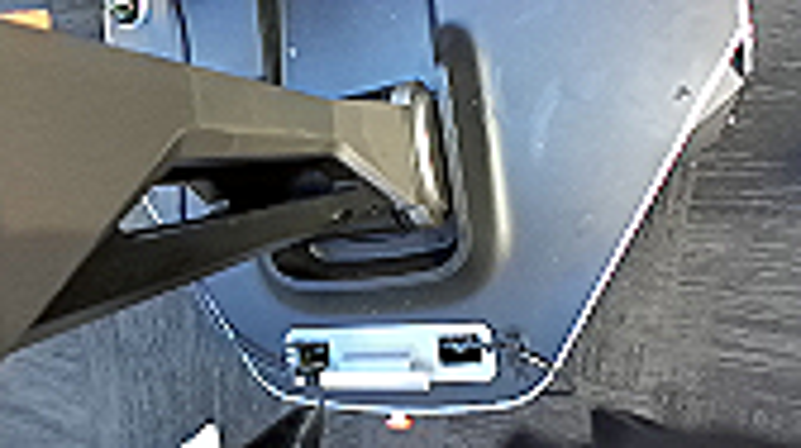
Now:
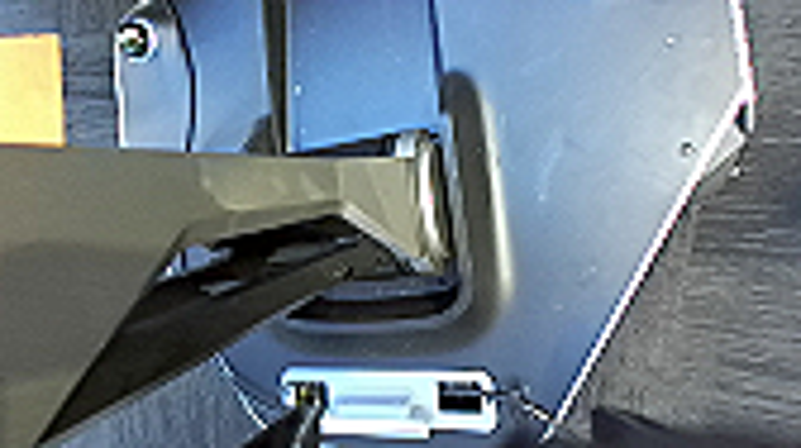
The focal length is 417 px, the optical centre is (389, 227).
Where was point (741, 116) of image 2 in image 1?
[738, 59]
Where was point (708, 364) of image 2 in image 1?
[705, 322]
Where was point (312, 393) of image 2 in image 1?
[316, 354]
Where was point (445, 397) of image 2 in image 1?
[445, 351]
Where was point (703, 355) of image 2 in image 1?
[701, 312]
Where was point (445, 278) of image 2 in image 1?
[445, 236]
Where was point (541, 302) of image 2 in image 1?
[538, 253]
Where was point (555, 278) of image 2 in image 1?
[552, 229]
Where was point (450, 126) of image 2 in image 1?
[445, 75]
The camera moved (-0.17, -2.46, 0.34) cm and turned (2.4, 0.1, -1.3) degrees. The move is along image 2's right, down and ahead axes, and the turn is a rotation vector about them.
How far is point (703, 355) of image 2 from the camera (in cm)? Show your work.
Same point in image 1: (701, 312)
Lens distortion: small
Corrected for the turn = (701, 312) rotated by (-2.4, -0.1, 1.3) degrees = (701, 337)
Shift in y = 337 − 355 = -18 px
Pixels from centre = 337 − 227 = 110 px
Depth = (focal length × move down − pixels from centre × move ahead) ÷ shift = (417 × (-2.46) − 110 × 0.34) ÷ (-18) = (-1025.82 − 37.4) ÷ (-18) = -1063.22 ÷ (-18) = 59.1 cm
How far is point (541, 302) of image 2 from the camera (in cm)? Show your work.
Same point in image 1: (538, 253)
Lens distortion: small
Corrected for the turn = (538, 253) rotated by (-2.4, -0.1, 1.3) degrees = (537, 274)
Shift in y = 274 − 302 = -28 px
Pixels from centre = 274 − 227 = 47 px
Depth = (focal length × move down − pixels from centre × move ahead) ÷ shift = (417 × (-2.46) − 47 × 0.34) ÷ (-28) = (-1025.82 − 15.98) ÷ (-28) = -1041.8 ÷ (-28) = 37.2 cm
